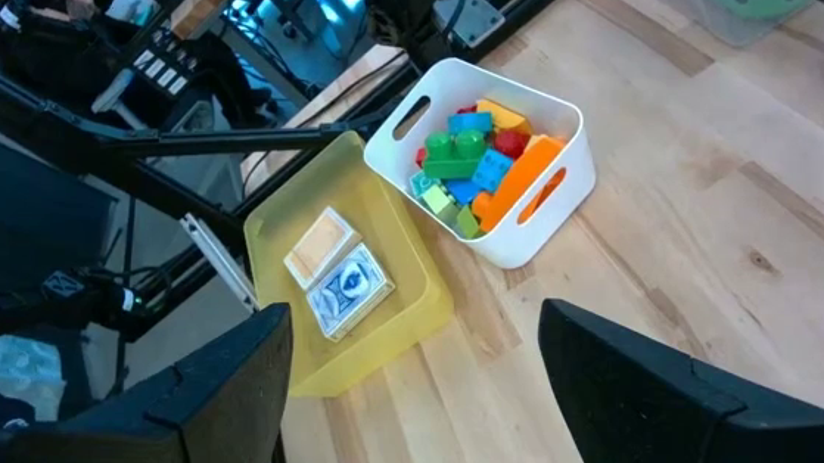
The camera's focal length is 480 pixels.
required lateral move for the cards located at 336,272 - left
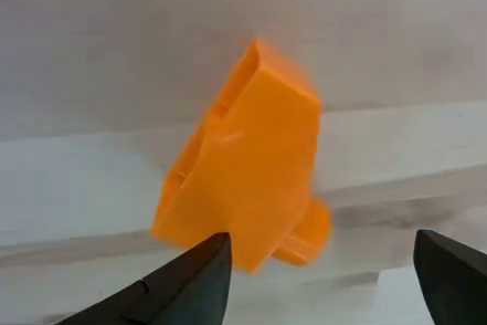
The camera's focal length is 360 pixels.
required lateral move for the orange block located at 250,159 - left
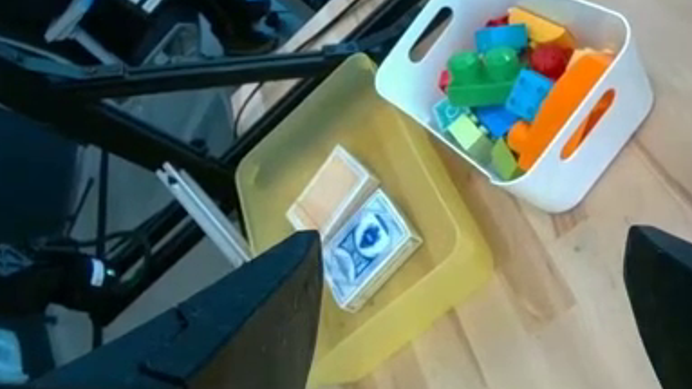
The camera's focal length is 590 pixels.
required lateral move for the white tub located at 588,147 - right
